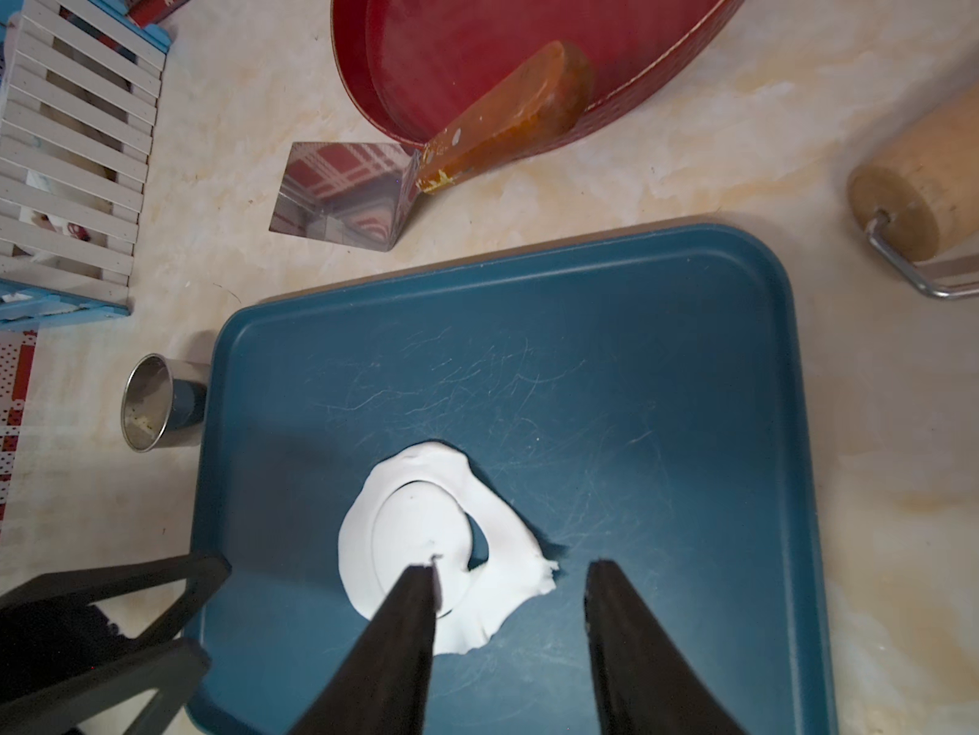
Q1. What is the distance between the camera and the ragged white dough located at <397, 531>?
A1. around 22.4 cm

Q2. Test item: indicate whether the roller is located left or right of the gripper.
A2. right

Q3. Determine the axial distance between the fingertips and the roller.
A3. around 7.4 cm

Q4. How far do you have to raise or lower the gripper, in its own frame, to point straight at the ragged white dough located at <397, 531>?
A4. 9.0 cm down

